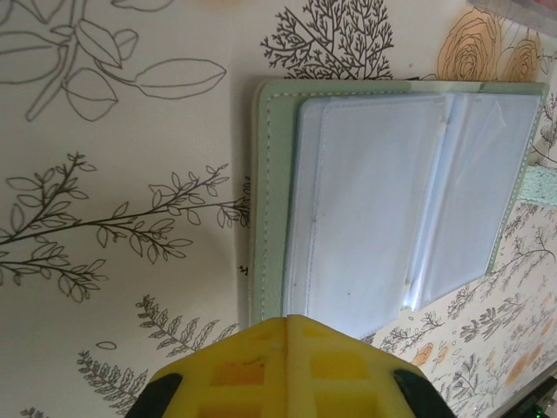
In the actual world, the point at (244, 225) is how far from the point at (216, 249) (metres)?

0.010 m

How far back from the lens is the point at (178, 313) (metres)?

0.097 m

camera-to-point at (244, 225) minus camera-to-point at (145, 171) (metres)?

0.021 m

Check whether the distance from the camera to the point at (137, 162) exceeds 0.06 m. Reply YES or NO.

YES

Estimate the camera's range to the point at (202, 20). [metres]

0.073 m

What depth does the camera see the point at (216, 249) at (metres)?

0.096 m

